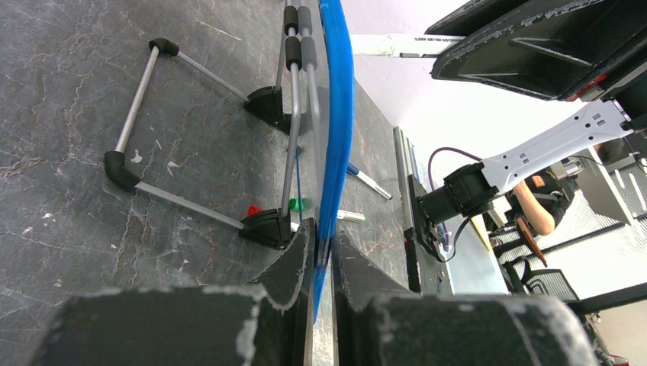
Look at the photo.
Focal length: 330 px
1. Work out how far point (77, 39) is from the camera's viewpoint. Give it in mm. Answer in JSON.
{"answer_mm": 222}
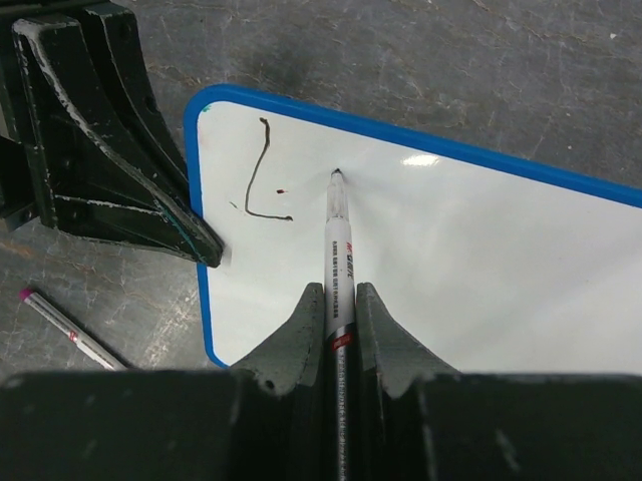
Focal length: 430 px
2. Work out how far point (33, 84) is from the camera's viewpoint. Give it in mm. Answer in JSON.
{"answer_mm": 175}
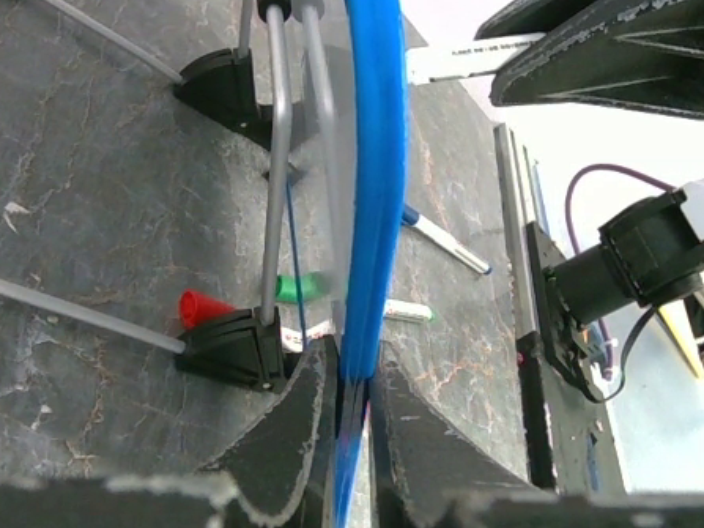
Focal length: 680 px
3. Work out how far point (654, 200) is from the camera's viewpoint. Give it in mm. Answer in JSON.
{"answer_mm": 565}
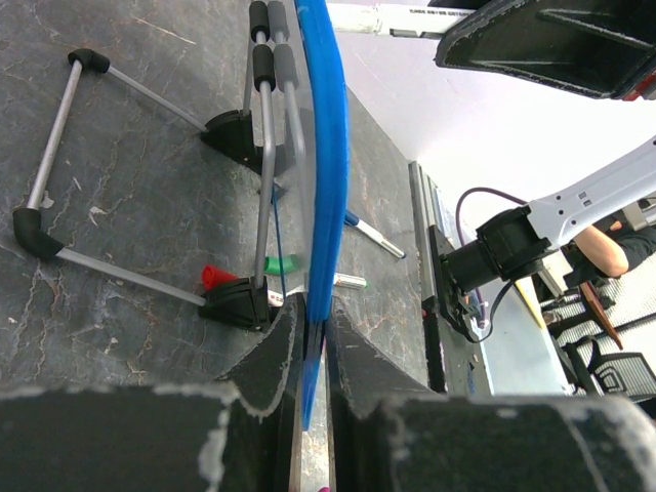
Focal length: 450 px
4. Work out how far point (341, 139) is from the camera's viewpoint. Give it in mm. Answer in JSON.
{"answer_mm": 82}
